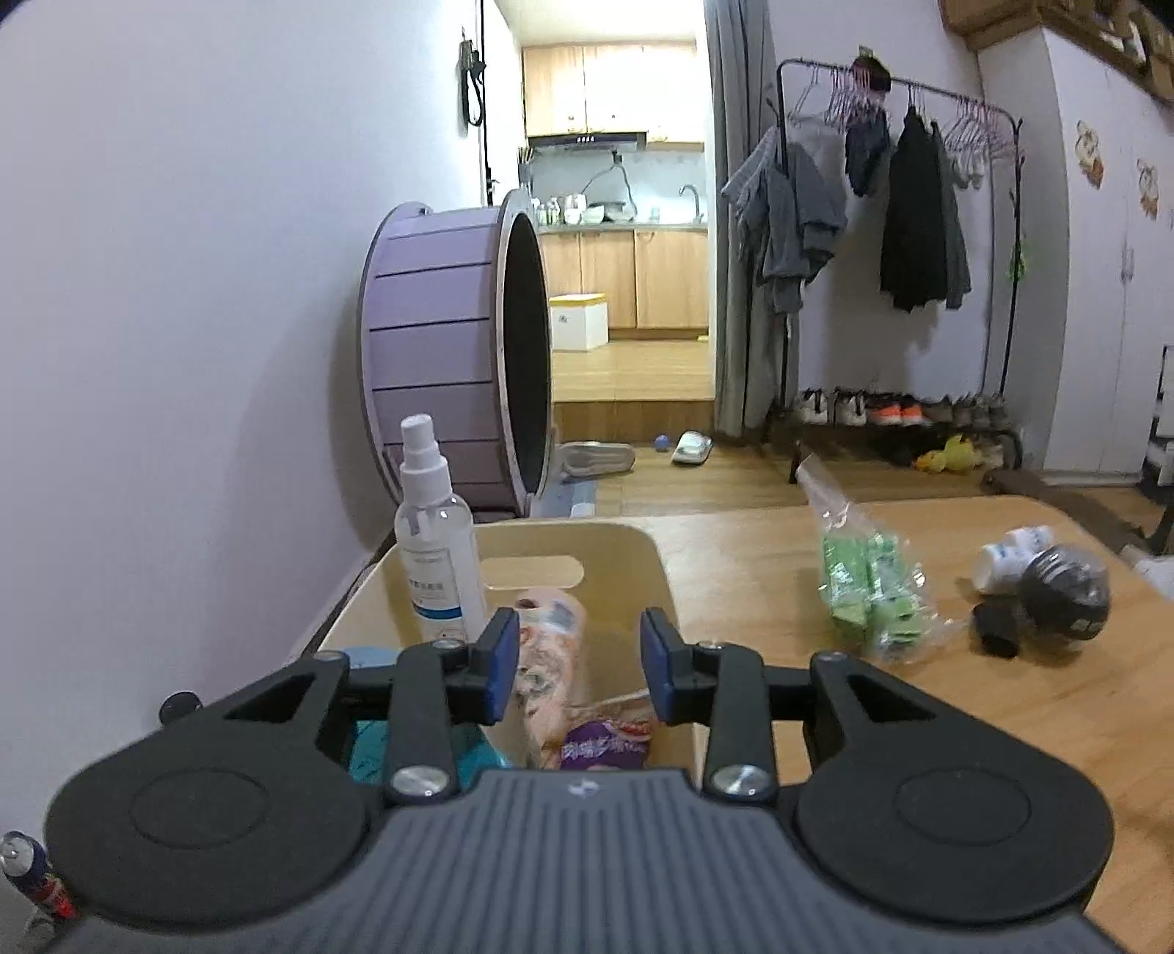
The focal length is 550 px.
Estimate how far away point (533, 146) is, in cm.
321.2
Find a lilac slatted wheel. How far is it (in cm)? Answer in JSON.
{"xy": [454, 319], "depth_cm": 95.4}
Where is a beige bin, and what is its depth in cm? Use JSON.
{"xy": [609, 564], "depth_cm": 29.0}
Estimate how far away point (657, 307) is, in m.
3.38
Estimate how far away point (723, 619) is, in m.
0.32
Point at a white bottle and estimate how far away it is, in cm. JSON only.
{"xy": [434, 521], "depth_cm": 24.7}
